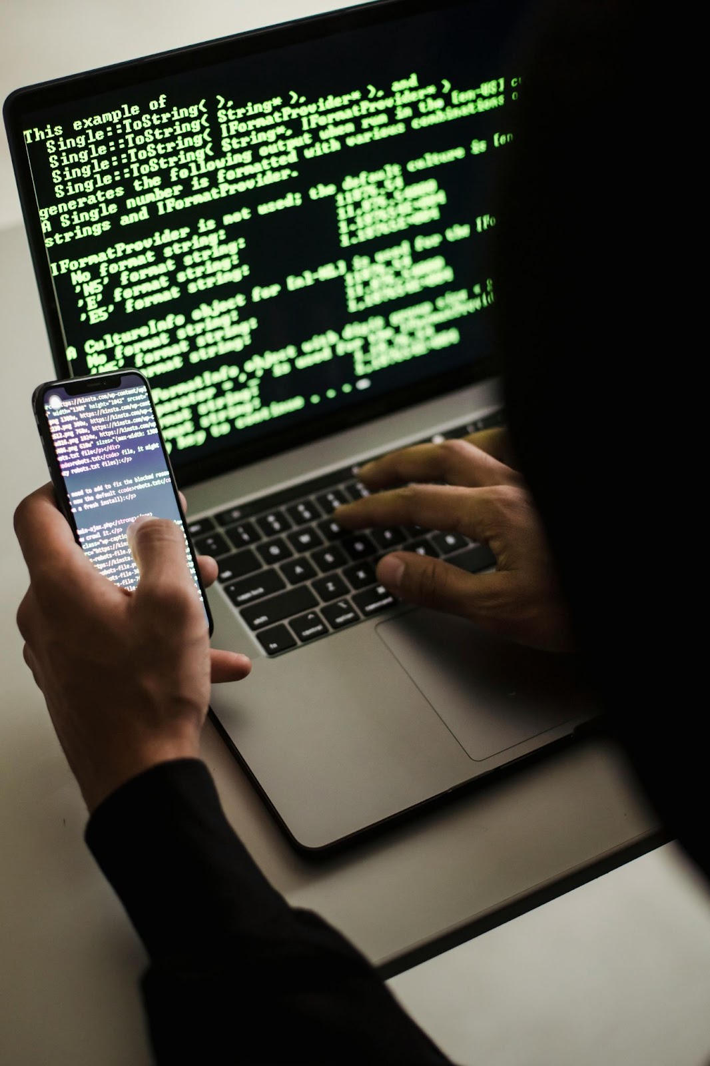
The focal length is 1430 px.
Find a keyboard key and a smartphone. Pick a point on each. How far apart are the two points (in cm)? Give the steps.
Keyboard key: at (280, 607), depth ~ 69.5 cm
Smartphone: at (109, 468), depth ~ 64.4 cm
Offset in the image plane ~ 9.9 cm
Depth offset = 69.5 - 64.4 = 5.1 cm
Distance = sqrt(offset in the image plane**2 + depth offset**2) = sqrt(9.9**2 + 5.1**2) = 11.1 cm
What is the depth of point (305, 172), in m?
0.692
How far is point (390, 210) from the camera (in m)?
0.728
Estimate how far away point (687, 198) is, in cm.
41.9
